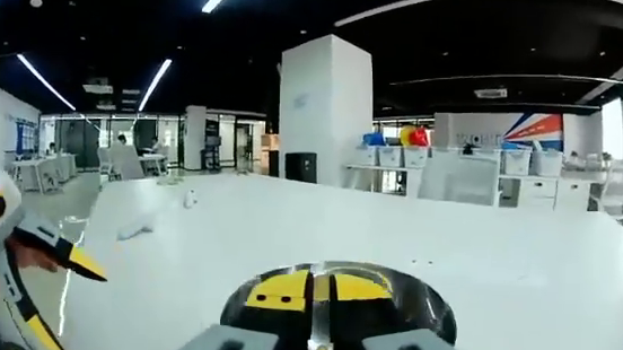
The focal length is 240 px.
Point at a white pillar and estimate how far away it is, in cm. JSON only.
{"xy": [326, 72], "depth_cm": 302.4}
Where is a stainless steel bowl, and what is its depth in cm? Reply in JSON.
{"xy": [417, 300], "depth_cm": 18.2}
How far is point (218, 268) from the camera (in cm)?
38.6
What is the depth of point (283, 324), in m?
0.061
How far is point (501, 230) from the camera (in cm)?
51.3
